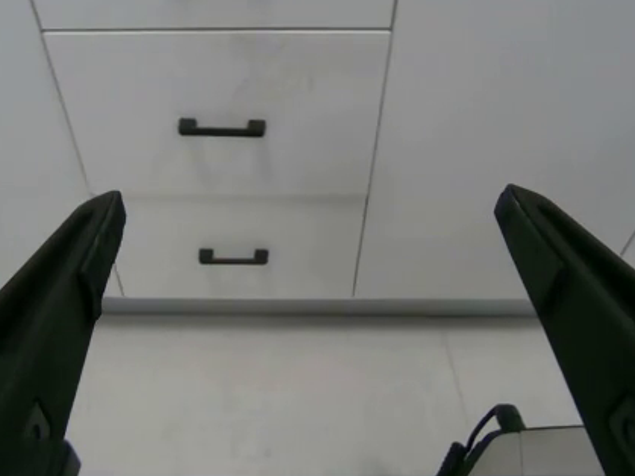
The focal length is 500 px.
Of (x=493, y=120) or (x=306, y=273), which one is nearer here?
(x=493, y=120)

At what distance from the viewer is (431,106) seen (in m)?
0.574

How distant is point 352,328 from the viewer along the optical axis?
0.858 meters

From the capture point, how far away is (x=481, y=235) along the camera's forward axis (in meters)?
0.708

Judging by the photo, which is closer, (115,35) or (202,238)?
(115,35)

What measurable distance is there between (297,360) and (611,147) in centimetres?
53.0

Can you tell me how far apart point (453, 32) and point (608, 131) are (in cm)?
24.3

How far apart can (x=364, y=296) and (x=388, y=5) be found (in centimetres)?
42.5

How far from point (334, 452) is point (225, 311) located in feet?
0.959

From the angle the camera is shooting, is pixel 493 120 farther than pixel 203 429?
No

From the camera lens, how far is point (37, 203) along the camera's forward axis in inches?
25.34

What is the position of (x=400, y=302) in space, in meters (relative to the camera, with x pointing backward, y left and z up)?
(-0.848, -0.139, -0.109)

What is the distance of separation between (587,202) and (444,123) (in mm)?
249

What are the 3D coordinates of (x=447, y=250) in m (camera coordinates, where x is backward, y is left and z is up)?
(-0.723, -0.185, -0.019)

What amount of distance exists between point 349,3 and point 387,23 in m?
0.044

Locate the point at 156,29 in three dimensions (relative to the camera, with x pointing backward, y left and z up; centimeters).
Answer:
(-50.5, 16.9, 21.9)

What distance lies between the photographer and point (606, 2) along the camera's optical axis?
1.682ft

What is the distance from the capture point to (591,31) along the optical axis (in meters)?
0.531

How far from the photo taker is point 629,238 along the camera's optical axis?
2.387 feet

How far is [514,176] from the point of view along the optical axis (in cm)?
64.6

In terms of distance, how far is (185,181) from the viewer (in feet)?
2.047
